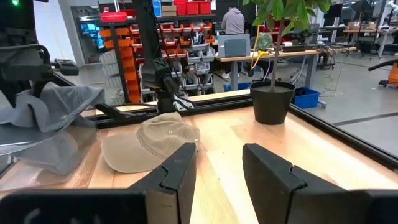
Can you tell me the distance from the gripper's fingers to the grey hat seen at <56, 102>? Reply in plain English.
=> The grey hat seen at <56, 102> is 419 mm away.
